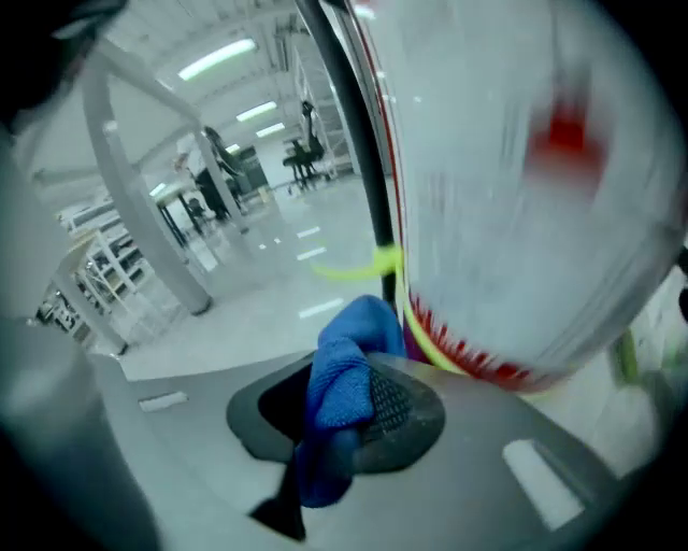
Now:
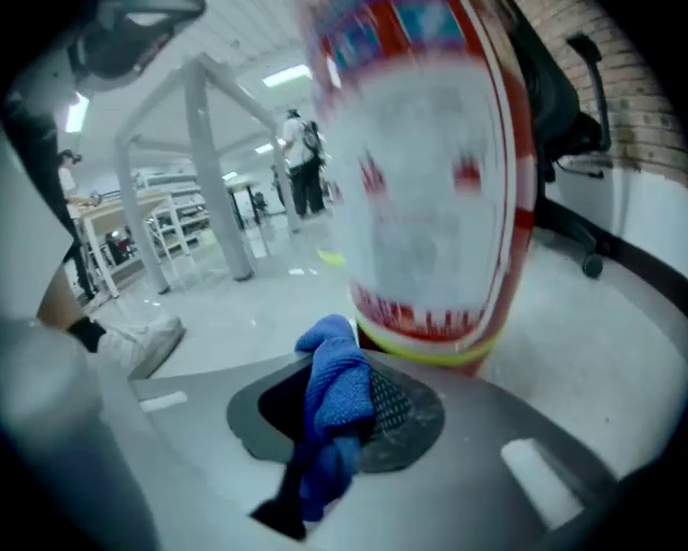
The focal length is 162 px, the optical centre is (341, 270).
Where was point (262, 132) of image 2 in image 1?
[183, 127]
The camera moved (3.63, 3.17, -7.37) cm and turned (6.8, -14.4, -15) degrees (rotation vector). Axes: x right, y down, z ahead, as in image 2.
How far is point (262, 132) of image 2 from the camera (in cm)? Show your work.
Match in image 1: (183, 127)
Lens distortion: too large to triangulate
Estimated depth ≈ 79.4 cm
